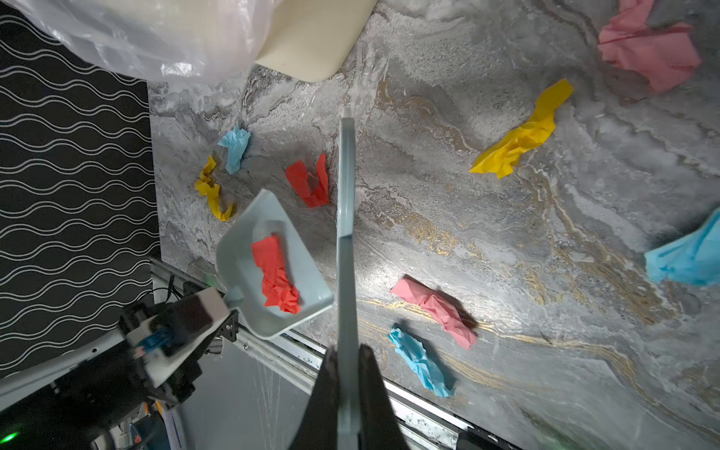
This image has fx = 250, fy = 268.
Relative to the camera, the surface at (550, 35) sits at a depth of 20.6 cm.
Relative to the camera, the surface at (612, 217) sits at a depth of 19.8 cm.
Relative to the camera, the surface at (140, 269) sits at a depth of 69.6 cm.
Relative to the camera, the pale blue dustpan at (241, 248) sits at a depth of 31.4 cm.
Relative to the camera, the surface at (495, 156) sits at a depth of 22.6 cm.
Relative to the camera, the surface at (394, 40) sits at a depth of 27.4 cm.
